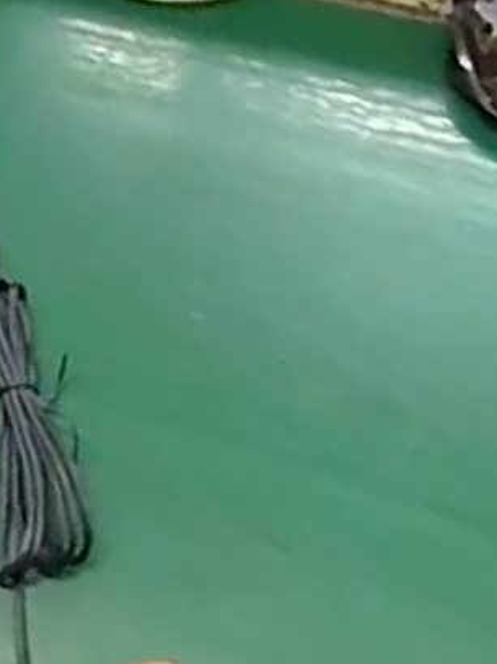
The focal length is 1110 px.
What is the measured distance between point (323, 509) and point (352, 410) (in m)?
0.040

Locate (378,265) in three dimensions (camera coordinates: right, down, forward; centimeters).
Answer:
(5.1, -2.6, 43.4)

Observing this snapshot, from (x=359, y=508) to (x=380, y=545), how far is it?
0.015m

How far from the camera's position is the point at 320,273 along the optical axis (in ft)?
1.441

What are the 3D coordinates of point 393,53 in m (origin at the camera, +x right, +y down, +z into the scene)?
(0.065, -0.125, 0.491)

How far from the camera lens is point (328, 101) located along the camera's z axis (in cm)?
47.3

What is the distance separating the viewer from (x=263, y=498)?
40.1cm

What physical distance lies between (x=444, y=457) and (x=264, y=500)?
0.065 meters

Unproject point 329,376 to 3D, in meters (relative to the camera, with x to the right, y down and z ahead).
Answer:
(0.030, 0.016, 0.420)

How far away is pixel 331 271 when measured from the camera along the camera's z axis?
0.438m

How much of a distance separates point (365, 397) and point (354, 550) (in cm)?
5.8

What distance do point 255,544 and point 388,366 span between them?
82 millimetres

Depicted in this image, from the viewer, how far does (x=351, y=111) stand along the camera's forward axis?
0.470 metres

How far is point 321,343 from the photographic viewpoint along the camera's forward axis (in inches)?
16.84

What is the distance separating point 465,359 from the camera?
40.7cm

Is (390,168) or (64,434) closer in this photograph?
(64,434)

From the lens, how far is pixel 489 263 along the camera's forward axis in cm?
42.4

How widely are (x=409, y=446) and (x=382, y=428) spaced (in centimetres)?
1.2

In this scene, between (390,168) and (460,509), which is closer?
(460,509)

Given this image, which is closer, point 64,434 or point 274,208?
point 64,434

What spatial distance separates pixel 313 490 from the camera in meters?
0.399
